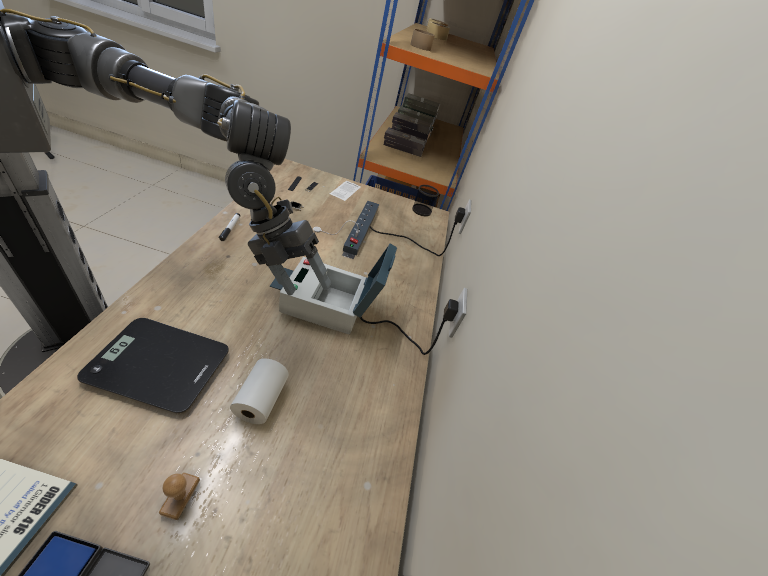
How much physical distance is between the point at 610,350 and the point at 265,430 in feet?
2.033

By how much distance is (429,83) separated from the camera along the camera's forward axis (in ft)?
6.824

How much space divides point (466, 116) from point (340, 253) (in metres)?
1.556

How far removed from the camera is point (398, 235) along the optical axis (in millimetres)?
1248

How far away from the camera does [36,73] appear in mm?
708

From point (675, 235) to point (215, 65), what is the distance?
2802 millimetres

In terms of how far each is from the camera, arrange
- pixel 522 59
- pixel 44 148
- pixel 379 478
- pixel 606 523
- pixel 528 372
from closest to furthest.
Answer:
pixel 606 523
pixel 528 372
pixel 379 478
pixel 44 148
pixel 522 59

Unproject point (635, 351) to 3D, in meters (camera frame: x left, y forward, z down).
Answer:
(-0.174, 0.239, 0.044)

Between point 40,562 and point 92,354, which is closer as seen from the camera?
point 40,562

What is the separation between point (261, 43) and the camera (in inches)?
83.87

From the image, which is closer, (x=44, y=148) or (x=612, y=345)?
(x=612, y=345)

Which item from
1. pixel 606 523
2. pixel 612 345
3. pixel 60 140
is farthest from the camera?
pixel 60 140

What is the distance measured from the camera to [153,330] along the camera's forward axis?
2.463ft

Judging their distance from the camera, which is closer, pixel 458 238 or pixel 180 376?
pixel 180 376

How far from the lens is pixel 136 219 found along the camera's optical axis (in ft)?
7.457

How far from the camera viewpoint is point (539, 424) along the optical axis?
32.6 cm

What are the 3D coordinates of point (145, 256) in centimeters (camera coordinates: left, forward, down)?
(142.4, 206.7, -18.8)

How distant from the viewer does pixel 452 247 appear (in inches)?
46.48

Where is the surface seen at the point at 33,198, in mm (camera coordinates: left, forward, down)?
(985, 973, -251)

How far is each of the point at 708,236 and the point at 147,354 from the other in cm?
86.2

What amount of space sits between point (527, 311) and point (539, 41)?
2.636 ft

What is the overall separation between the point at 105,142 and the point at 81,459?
3.209 m

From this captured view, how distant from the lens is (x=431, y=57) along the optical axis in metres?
1.217
